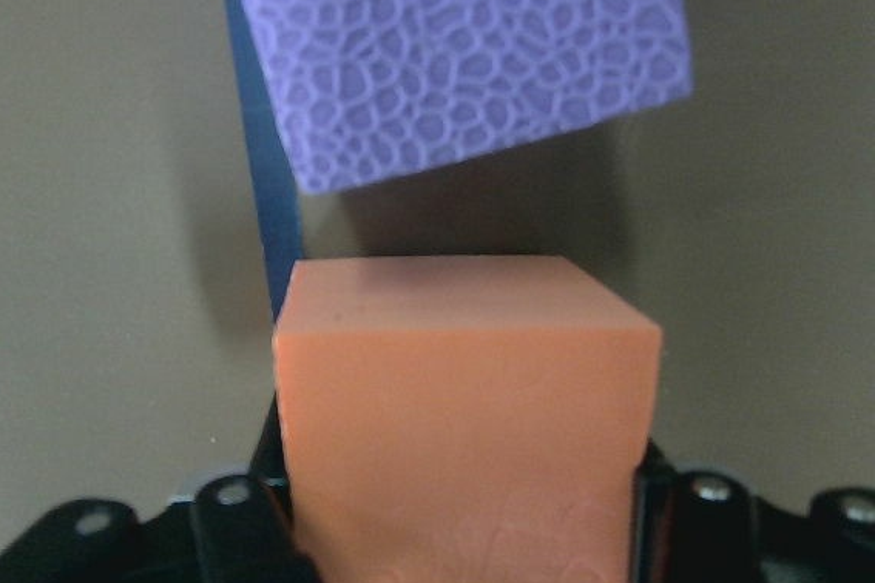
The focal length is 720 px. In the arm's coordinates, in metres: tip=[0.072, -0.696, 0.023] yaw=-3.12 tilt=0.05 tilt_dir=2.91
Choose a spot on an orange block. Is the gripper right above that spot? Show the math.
Orange block: pixel (468, 397)
Where the gripper would land: (446, 419)
Offset right in the image ≈ 0.000 m
Offset up in the image ≈ 0.024 m
Image right, in the arm's axes = (cos(yaw), sin(yaw)) = (cos(-3.12), sin(-3.12)) = (-1.000, -0.022)
Image up, in the arm's axes = (-sin(yaw), cos(yaw)) = (0.022, -1.000)
Move = offset right × image right + offset up × image up = 0.000 × (-1.000, -0.022) + 0.024 × (0.022, -1.000) = (0.001, -0.024) m
Goal = tip + move = (0.072, -0.696) + (0.001, -0.024) = (0.073, -0.720) m
Length of the move = √(0.001² + (-0.024)²) = 0.024 m
Lined up (within 0.02 m)? 0.024 ≥ 0.02, so no
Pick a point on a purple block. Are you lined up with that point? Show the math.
Purple block: pixel (445, 19)
Where the gripper would land: (446, 419)
Offset right in the image ≈ -0.003 m
Offset up in the image ≈ 0.081 m
Image right, in the arm's axes = (cos(yaw), sin(yaw)) = (cos(-3.12), sin(-3.12)) = (-1.000, -0.022)
Image up, in the arm's axes = (-sin(yaw), cos(yaw)) = (0.022, -1.000)
Move = offset right × image right + offset up × image up = -0.003 × (-1.000, -0.022) + 0.081 × (0.022, -1.000) = (0.005, -0.081) m
Goal = tip + move = (0.072, -0.696) + (0.005, -0.081) = (0.077, -0.777) m
Length of the move = √(0.005² + (-0.081)²) = 0.081 m
Lined up (within 0.02 m)? 0.081 ≥ 0.02, so no
